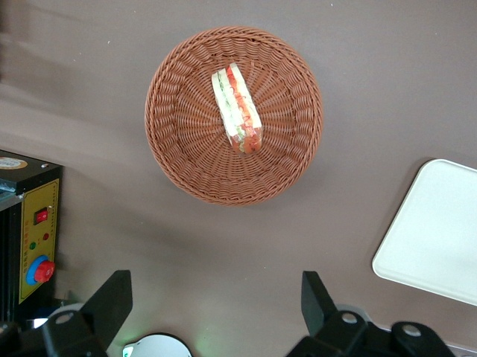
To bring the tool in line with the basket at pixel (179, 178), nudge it left.
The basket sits 50.6 cm from the camera.
